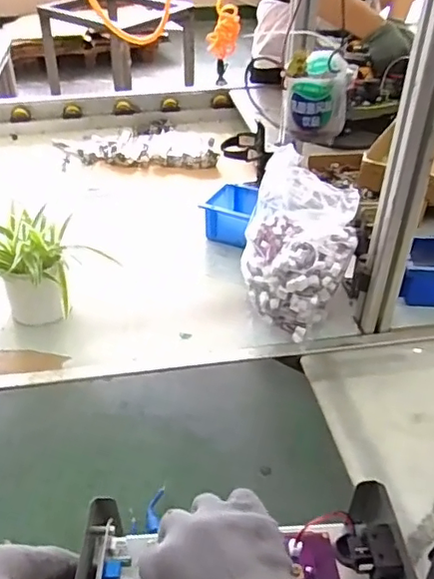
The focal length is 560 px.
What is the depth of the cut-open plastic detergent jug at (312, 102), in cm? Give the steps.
Endpoints: (316, 50), (316, 143)
Actual span ~ 9.5 cm
Span in the image = 143 - 50 = 93 px
Distance = focal length * actual span / span in the image = 560 * 9.5 / 93 = 57.2 cm
